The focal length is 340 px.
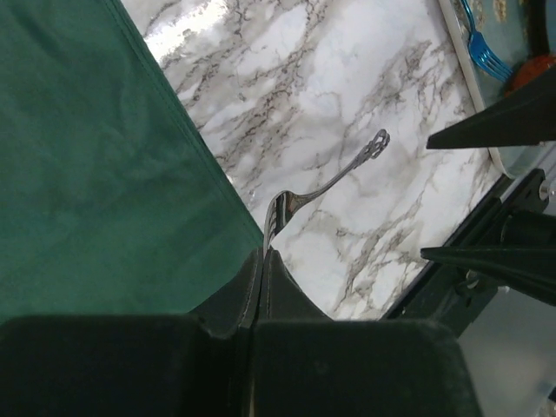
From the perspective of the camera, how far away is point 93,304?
0.722 feet

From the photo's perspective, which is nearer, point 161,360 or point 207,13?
point 161,360

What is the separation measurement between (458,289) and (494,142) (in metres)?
0.278

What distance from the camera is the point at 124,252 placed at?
0.224m

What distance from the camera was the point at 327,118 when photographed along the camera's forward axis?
285mm

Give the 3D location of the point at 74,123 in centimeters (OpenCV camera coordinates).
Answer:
(-12.0, -5.2, 19.6)

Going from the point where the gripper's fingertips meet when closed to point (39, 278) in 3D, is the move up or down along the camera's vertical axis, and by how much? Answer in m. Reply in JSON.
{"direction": "down", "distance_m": 0.021}

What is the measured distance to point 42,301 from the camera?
205mm

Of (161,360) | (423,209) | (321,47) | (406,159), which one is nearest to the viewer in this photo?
(161,360)

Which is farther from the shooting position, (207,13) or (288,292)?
(207,13)

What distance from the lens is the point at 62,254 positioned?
0.676ft

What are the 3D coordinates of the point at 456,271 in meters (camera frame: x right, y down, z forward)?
(0.220, 0.074, 0.423)

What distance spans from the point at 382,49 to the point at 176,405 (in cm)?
32.7

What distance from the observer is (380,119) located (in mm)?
314

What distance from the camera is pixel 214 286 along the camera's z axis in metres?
0.261

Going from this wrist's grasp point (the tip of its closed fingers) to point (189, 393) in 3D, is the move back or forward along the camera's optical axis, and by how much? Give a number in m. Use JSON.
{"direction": "back", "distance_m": 0.110}

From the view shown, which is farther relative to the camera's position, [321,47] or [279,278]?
[321,47]

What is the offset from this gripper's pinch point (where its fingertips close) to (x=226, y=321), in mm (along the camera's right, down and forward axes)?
(-5, 5, -76)

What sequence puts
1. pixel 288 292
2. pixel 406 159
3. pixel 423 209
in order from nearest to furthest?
pixel 288 292, pixel 406 159, pixel 423 209

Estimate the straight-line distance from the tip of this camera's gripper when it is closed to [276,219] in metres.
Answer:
0.031

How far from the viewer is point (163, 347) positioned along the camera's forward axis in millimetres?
32

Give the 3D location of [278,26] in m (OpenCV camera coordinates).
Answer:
(-0.001, -0.136, 0.247)

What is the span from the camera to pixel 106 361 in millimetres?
31

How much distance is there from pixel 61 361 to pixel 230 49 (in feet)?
0.784

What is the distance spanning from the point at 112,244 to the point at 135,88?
0.100 meters

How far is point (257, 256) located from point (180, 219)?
123 millimetres

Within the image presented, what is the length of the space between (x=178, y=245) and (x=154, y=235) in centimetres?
1.9
